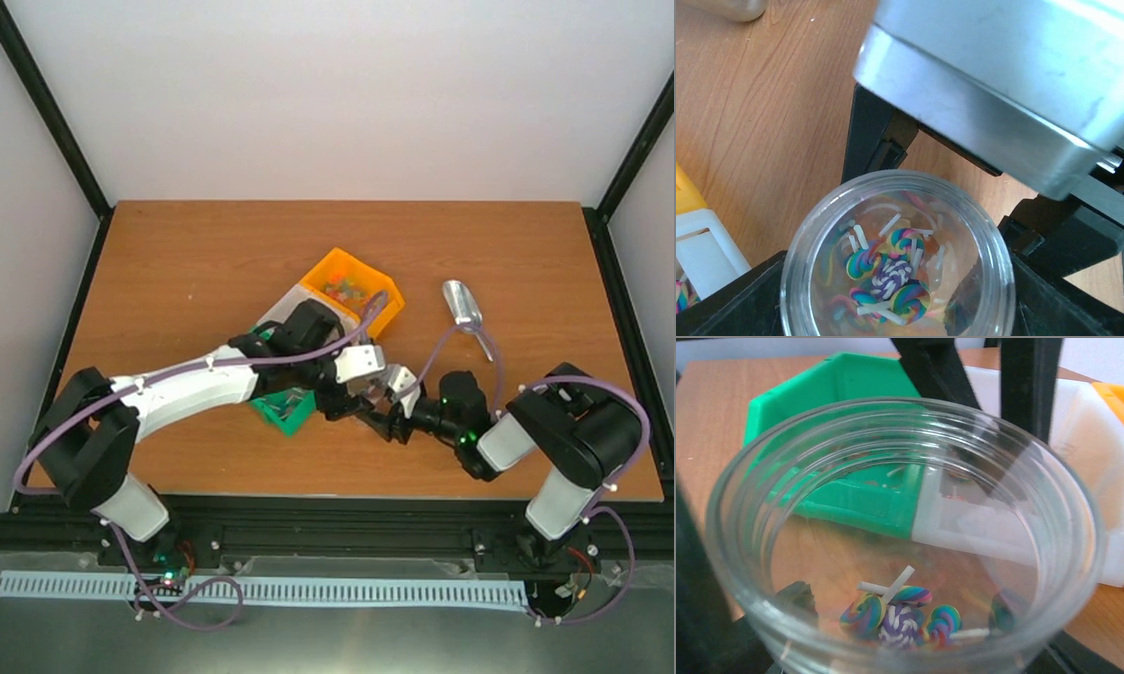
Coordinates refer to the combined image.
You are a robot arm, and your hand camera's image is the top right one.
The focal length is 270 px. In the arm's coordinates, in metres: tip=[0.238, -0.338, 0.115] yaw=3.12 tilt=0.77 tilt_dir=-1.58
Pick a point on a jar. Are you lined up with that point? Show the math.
Jar: at (899, 179)
Where the gripper would land if lowered vertically: (900, 267)
Offset right in the image ≈ -0.001 m
Offset up in the image ≈ 0.028 m
Image right, in the arm's axes = (cos(yaw), sin(yaw)) = (cos(3.12), sin(3.12)) = (-1.000, 0.022)
Image up, in the arm's axes = (-sin(yaw), cos(yaw)) = (-0.022, -1.000)
Move = offset right × image right + offset up × image up = -0.001 × (-1.000, 0.022) + 0.028 × (-0.022, -1.000) = (0.000, -0.028) m
Target = tip + move = (0.238, -0.338) + (0.000, -0.028) = (0.238, -0.366) m
Length of the move = √(0.000² + (-0.028)²) = 0.028 m
Lined up (within 0.02 m)? 0.028 ≥ 0.02, so no
